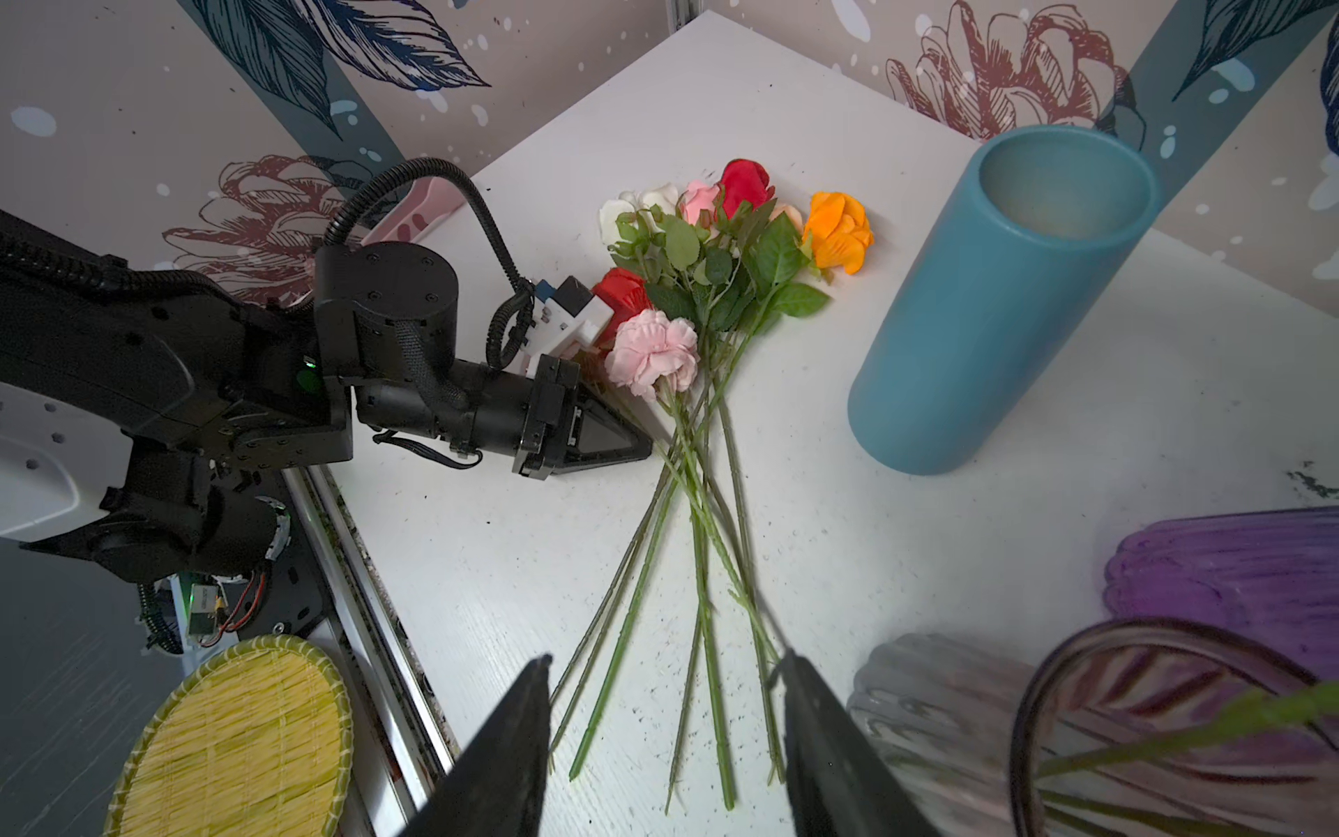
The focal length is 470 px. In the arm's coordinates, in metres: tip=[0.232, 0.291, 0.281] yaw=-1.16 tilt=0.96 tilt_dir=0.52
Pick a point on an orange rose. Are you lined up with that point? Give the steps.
Orange rose: at (839, 234)
Where the gripper would land if it went straight down: (723, 675)
Error right in the picture ~ 0.125 m
Error up in the picture ~ 0.325 m
Picture right, in the arm's axes = (cos(yaw), sin(yaw)) = (cos(-1.16), sin(-1.16)) = (0.399, -0.917)
Picture up, in the arm's axes = (-sin(yaw), cos(yaw)) = (0.917, 0.399)
Move = error right * picture right + error up * picture up = 0.125 * (0.399, -0.917) + 0.325 * (0.917, 0.399) = (0.348, 0.015) m
New position = tip + move = (0.232, 0.291) + (0.348, 0.015) = (0.580, 0.306) m
Length of the move = sqrt(0.348**2 + 0.015**2) = 0.348 m
Lined up (within 0.02 m)? 0.348 >= 0.02, so no
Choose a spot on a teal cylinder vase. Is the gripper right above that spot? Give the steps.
Teal cylinder vase: at (1053, 204)
Where the gripper would land if it went straight down: (723, 675)
Error right in the picture ~ 0.177 m
Error up in the picture ~ 0.186 m
Picture right, in the arm's axes = (cos(yaw), sin(yaw)) = (cos(-1.16), sin(-1.16)) = (0.399, -0.917)
Picture up, in the arm's axes = (-sin(yaw), cos(yaw)) = (0.917, 0.399)
Move = error right * picture right + error up * picture up = 0.177 * (0.399, -0.917) + 0.186 * (0.917, 0.399) = (0.241, -0.088) m
New position = tip + move = (0.232, 0.291) + (0.241, -0.088) = (0.473, 0.203) m
Length of the move = sqrt(0.241**2 + (-0.088)**2) = 0.257 m
Lined up (within 0.02 m)? 0.257 >= 0.02, so no
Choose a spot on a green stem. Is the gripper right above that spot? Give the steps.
Green stem: at (634, 605)
Where the gripper would land if it went straight down: (723, 675)
Error right in the picture ~ -0.065 m
Error up in the picture ~ 0.045 m
Picture right, in the arm's axes = (cos(yaw), sin(yaw)) = (cos(-1.16), sin(-1.16)) = (0.399, -0.917)
Picture up, in the arm's axes = (-sin(yaw), cos(yaw)) = (0.917, 0.399)
Move = error right * picture right + error up * picture up = -0.065 * (0.399, -0.917) + 0.045 * (0.917, 0.399) = (0.015, 0.078) m
New position = tip + move = (0.232, 0.291) + (0.015, 0.078) = (0.247, 0.369) m
Length of the move = sqrt(0.015**2 + 0.078**2) = 0.079 m
Lined up (within 0.02 m)? 0.079 >= 0.02, so no
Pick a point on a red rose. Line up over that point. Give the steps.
Red rose: at (746, 178)
Where the gripper would land if it went straight down: (723, 675)
Error right in the picture ~ 0.047 m
Error up in the picture ~ 0.366 m
Picture right, in the arm's axes = (cos(yaw), sin(yaw)) = (cos(-1.16), sin(-1.16)) = (0.399, -0.917)
Picture up, in the arm's axes = (-sin(yaw), cos(yaw)) = (0.917, 0.399)
Move = error right * picture right + error up * picture up = 0.047 * (0.399, -0.917) + 0.366 * (0.917, 0.399) = (0.354, 0.103) m
New position = tip + move = (0.232, 0.291) + (0.354, 0.103) = (0.586, 0.394) m
Length of the move = sqrt(0.354**2 + 0.103**2) = 0.369 m
Already lined up (within 0.02 m)? 0.369 >= 0.02, so no
